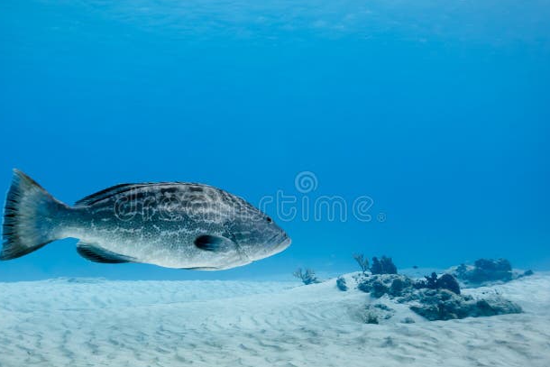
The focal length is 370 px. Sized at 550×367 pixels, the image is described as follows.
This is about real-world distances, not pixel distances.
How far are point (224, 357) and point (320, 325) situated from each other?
316cm

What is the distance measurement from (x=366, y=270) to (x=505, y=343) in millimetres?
13513

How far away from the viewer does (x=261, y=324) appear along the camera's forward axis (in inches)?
357

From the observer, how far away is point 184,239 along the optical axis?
58.6 inches

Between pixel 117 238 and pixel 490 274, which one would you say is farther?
pixel 490 274

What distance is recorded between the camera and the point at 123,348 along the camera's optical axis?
22.1 ft

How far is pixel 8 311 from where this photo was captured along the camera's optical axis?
10.3 meters

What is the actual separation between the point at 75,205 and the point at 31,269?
44908mm

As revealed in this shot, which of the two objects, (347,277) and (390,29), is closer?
(347,277)

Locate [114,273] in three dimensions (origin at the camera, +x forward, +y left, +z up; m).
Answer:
(32.18, 14.48, -8.13)

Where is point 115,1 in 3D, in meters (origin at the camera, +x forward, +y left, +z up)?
(35.35, 15.36, 17.45)

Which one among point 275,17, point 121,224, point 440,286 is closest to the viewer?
point 121,224

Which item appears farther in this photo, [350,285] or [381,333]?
[350,285]

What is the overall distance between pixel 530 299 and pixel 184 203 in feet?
45.6

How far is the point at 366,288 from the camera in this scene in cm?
1310

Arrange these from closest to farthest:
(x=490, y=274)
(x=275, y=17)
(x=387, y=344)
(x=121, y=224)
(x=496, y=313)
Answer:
(x=121, y=224), (x=387, y=344), (x=496, y=313), (x=490, y=274), (x=275, y=17)

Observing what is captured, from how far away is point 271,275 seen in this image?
32.8m

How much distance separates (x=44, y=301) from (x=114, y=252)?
14.6m

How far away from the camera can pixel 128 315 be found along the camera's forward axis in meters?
10.0

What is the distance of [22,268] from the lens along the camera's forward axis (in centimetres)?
3668

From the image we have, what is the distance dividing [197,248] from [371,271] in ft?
55.8

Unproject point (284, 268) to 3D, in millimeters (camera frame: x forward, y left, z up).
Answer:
(39561, -927, -9110)

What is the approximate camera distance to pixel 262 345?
23.2 ft
